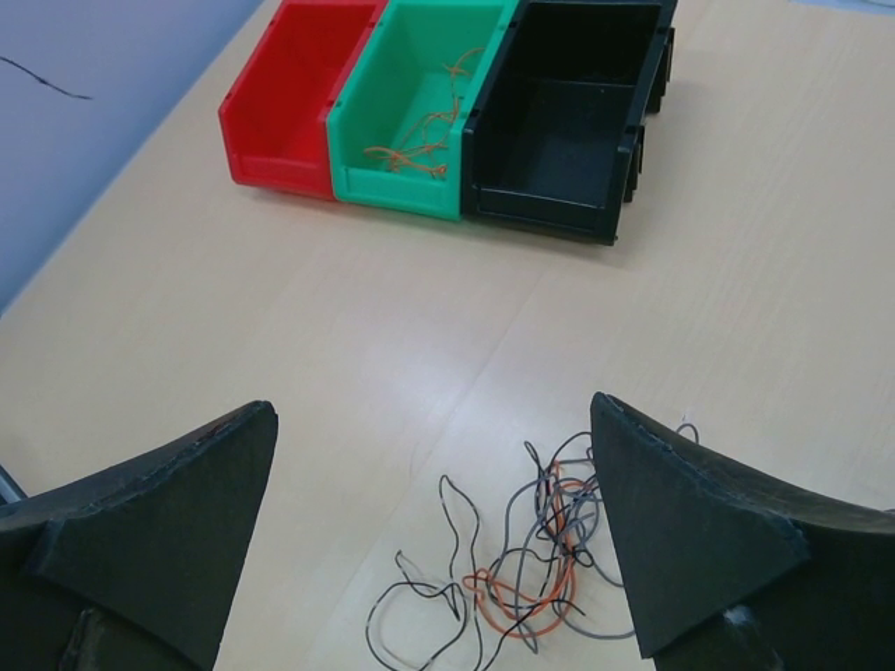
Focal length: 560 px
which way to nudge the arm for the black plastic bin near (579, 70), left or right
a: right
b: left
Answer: a: right
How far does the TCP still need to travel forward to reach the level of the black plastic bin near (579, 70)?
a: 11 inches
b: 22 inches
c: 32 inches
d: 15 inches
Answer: d: 15 inches
